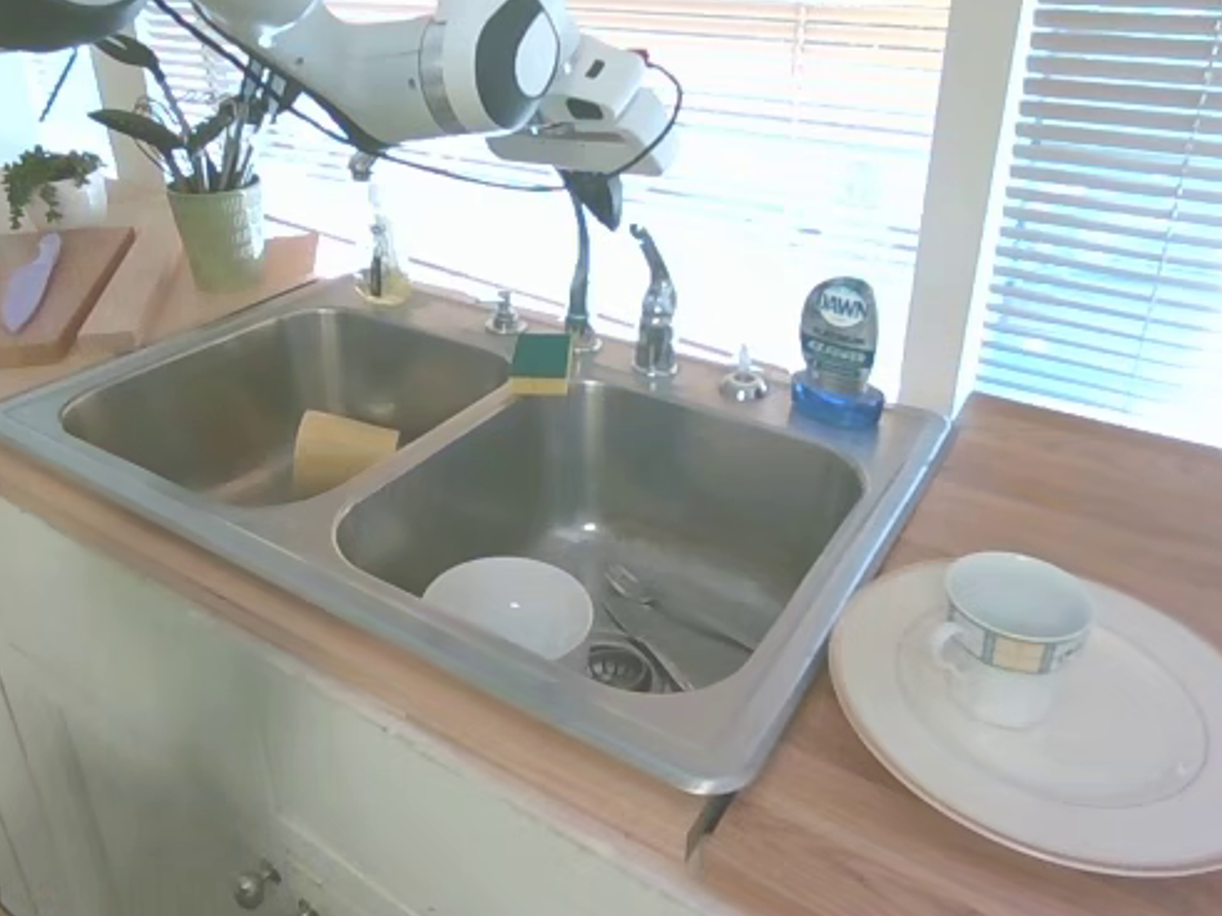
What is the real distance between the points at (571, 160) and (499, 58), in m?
0.213
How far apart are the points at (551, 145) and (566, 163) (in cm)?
2.2
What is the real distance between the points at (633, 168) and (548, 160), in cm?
9.7
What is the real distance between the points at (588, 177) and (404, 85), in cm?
24.7
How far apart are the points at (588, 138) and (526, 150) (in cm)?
8.4
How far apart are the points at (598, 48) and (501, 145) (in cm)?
15.5
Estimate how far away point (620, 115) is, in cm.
80.9
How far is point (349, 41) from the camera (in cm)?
73.6
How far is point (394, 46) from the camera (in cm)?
72.5
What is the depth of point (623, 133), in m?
0.811
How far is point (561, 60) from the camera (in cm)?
79.4
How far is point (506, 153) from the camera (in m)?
0.943
